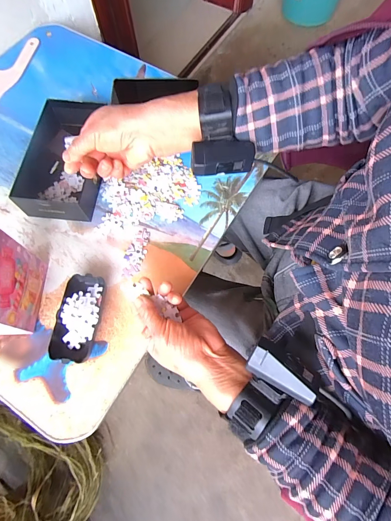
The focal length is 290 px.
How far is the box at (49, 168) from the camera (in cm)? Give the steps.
Edge pixels: (54, 99), (54, 218)
Real size ≈ 18.9 cm
Apparent size = 218 − 99 = 119 px
Distance = focal length × real size ÷ apparent size = 290 × 18.9 ÷ 119 = 46.1 cm
